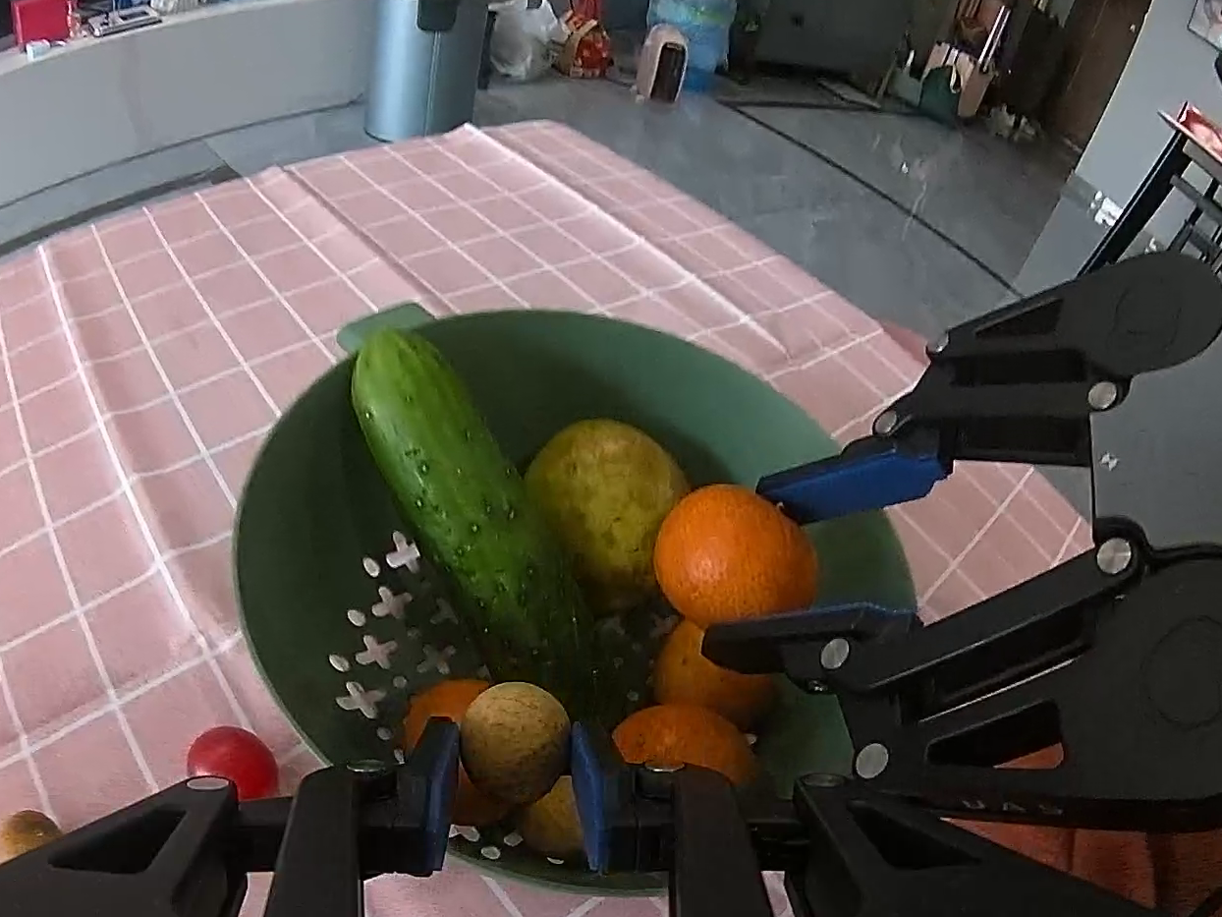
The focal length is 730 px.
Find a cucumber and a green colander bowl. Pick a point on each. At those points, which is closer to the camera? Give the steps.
Cucumber: at (472, 519), depth ≈ 20.1 cm
Green colander bowl: at (348, 620), depth ≈ 24.2 cm
Comparison: 20.1 < 24.2
Closer: cucumber
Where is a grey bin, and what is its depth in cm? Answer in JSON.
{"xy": [429, 9], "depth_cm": 109.9}
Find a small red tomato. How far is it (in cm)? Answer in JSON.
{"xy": [233, 754], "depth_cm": 19.6}
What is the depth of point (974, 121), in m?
2.94
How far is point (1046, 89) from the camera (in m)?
3.21
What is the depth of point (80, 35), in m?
1.00
